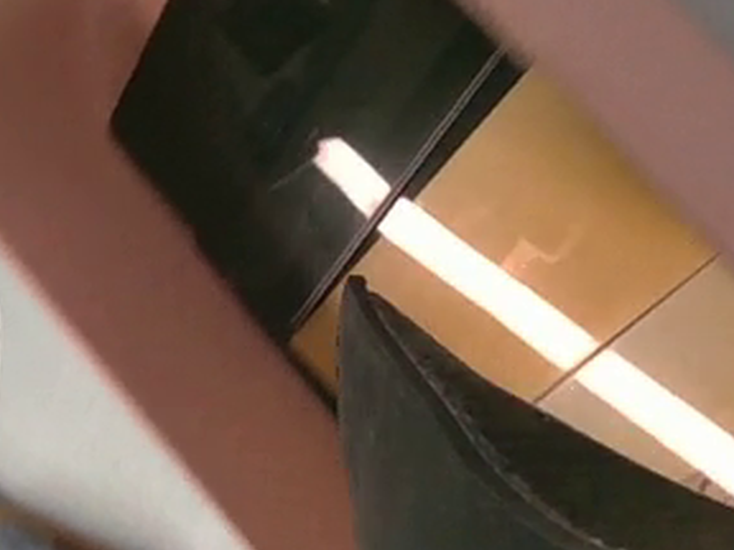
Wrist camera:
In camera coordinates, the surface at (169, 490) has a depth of 26.4 centimeters.
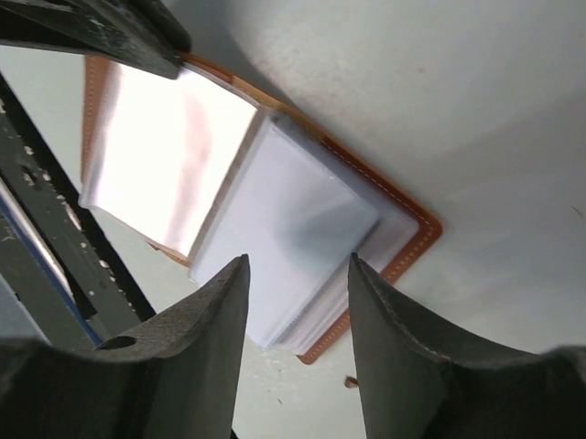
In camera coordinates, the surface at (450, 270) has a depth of 15.5 centimeters.
